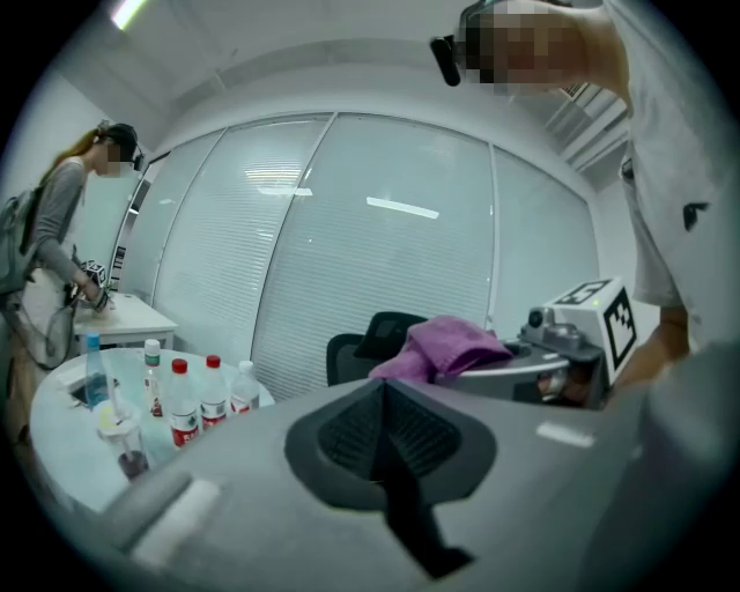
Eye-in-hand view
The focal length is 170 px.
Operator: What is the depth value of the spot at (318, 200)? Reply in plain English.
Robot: It's roughly 83.9 centimetres from the lens.
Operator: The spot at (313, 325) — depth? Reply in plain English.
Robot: The camera is 78.1 centimetres from the spot at (313, 325).
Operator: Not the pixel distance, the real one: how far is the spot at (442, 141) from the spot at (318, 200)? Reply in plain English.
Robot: Close to 89.3 centimetres.
